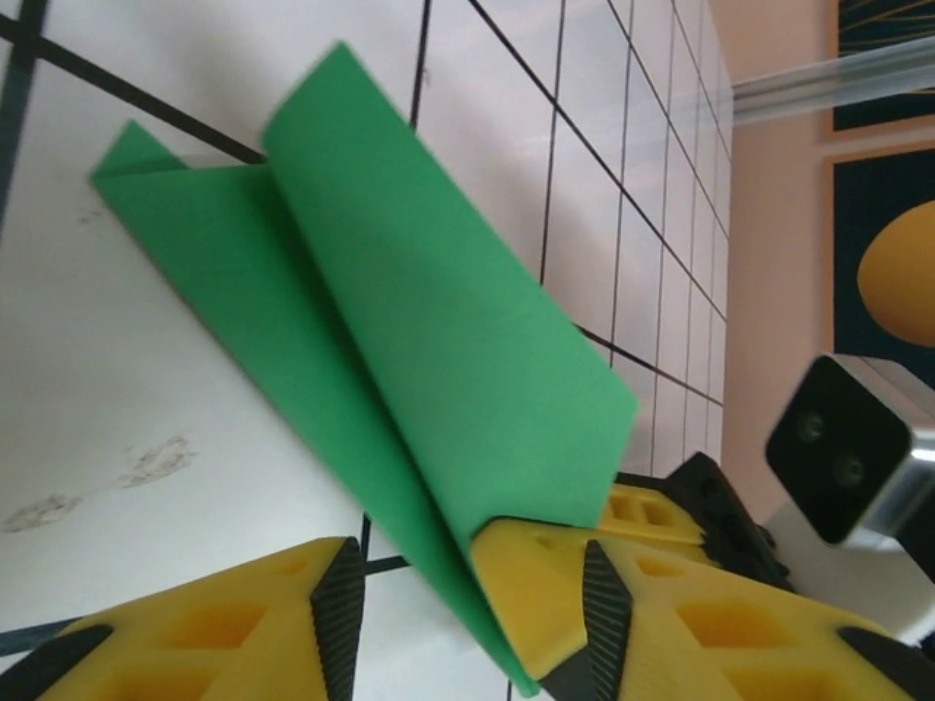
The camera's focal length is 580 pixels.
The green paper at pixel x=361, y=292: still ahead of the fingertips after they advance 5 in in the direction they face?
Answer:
No.
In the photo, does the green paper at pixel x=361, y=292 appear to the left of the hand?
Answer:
Yes.
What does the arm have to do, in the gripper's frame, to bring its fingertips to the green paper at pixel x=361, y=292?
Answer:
Left 1.0 in / up 1.1 in / forward 2.0 in.
